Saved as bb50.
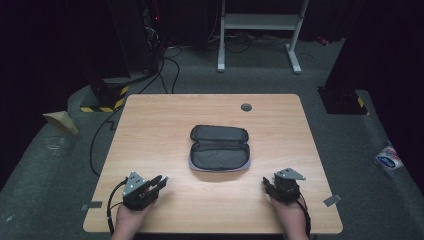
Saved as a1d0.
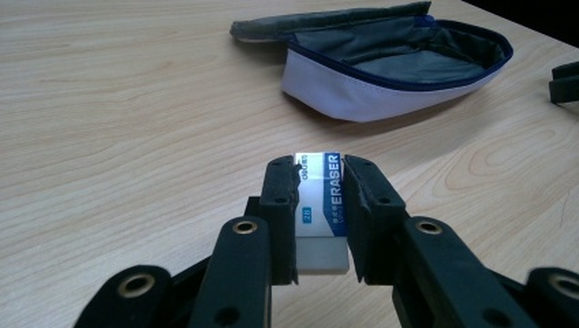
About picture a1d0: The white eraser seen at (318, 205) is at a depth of 0.102m.
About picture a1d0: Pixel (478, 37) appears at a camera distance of 0.301m.
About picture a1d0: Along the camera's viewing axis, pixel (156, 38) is 0.300m out.
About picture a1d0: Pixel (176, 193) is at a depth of 0.173m.
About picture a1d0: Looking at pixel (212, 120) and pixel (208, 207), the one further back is pixel (212, 120).
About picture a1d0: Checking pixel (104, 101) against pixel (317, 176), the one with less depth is pixel (317, 176).
